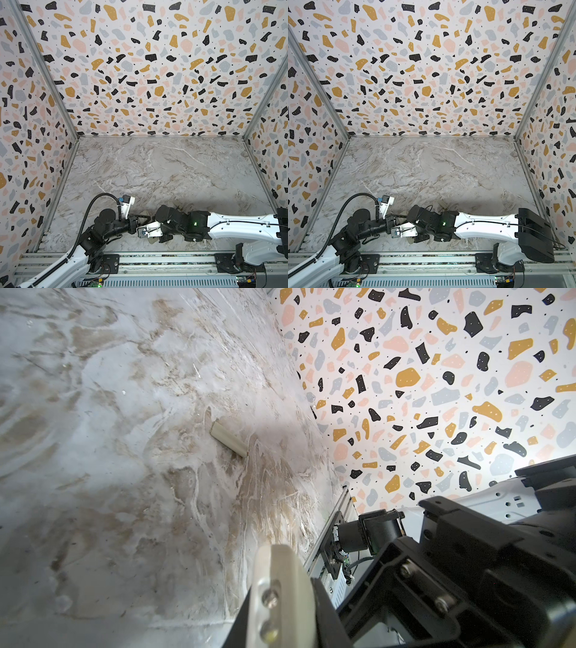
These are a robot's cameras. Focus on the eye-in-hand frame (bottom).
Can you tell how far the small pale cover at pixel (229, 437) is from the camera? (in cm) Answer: It's about 27.5 cm away.
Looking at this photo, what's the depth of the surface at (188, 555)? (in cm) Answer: The surface at (188, 555) sits about 18.2 cm away.
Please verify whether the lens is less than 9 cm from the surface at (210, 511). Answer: No.
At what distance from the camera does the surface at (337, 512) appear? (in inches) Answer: Depth: 21.9 in.
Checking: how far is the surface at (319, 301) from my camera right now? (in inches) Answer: Somewhere near 26.8 in.
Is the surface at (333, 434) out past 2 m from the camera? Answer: No.
